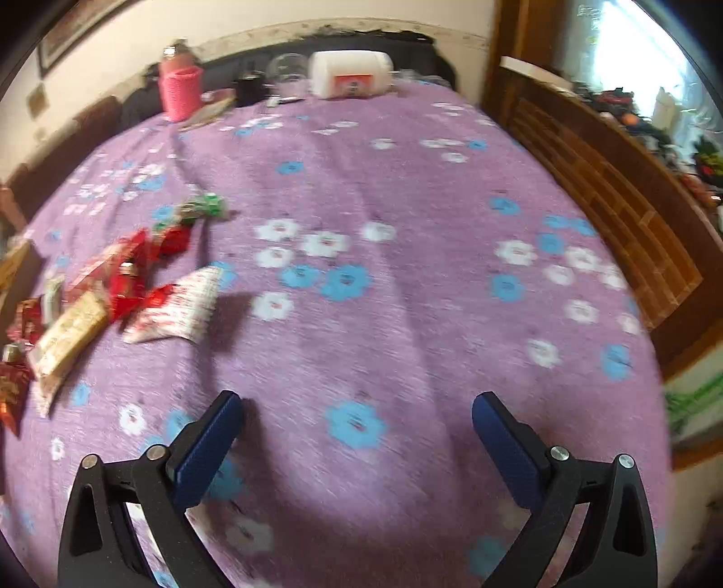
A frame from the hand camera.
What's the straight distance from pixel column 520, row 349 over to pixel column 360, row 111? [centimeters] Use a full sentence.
Pixel column 520, row 349 and pixel column 360, row 111 sit about 33.6 cm from each other.
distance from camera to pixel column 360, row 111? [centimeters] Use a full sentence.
Looking through the camera, pixel column 360, row 111 is about 29.3 cm away.
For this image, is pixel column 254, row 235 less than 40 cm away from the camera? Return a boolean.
true
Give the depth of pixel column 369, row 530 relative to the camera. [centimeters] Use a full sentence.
In this image, the depth of pixel column 369, row 530 is roughly 8.4 cm.
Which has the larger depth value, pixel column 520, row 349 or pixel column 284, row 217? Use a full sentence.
Of pixel column 520, row 349 and pixel column 284, row 217, the camera is farther from pixel column 284, row 217.
